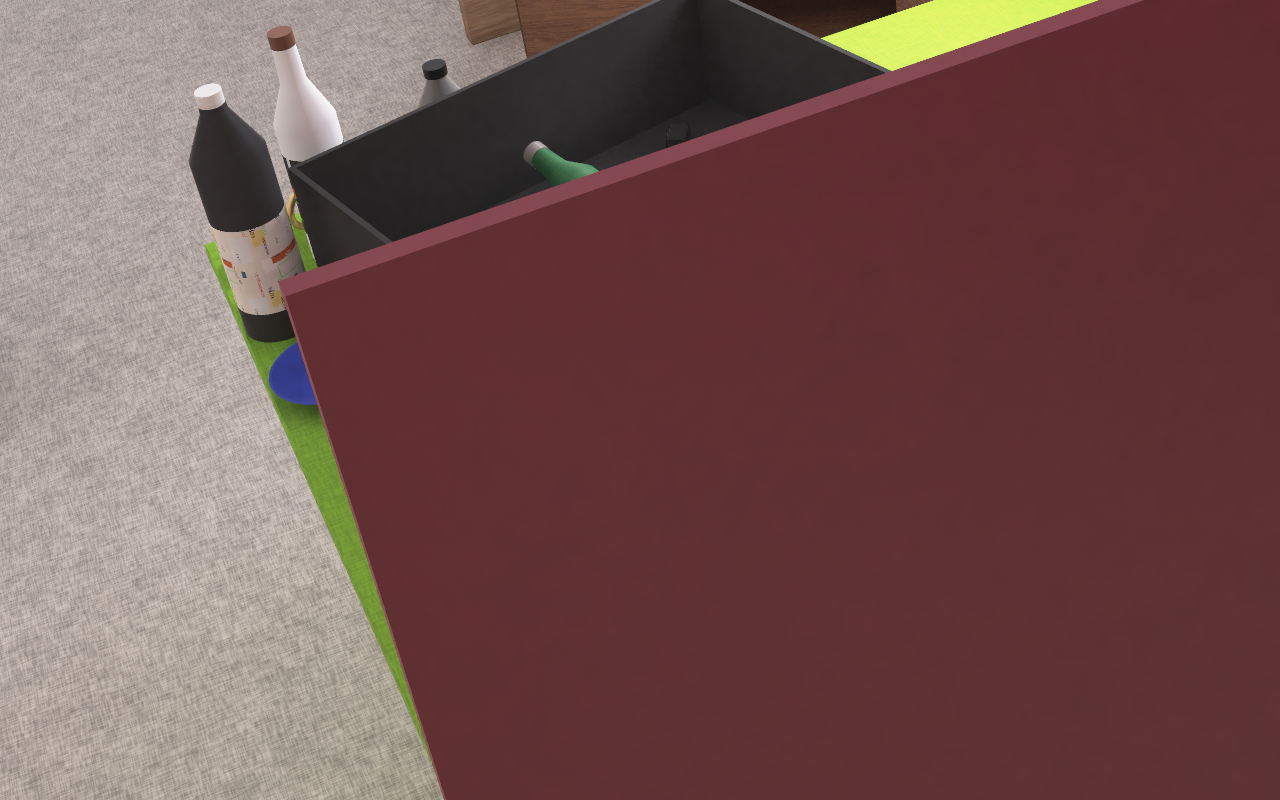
Estimate depth: the bottle at column 245, row 214.

about 209 centimetres

How do point column 315, row 242 and point column 1166, row 272 compare, which is closer to the camera?

point column 1166, row 272

Give the depth of point column 511, row 145 relative to the camera.

about 234 centimetres

Please determine whether point column 513, row 59 is closer to the camera than point column 274, row 185. Write 1 for yes and 0 for no.

0

Please tell me the depth of point column 1263, row 145 as seen from the camera.

about 144 centimetres

Camera distance of point column 184, row 533?

about 315 centimetres

So how far is the bottle at column 245, row 214 from point column 274, row 185?

about 5 centimetres

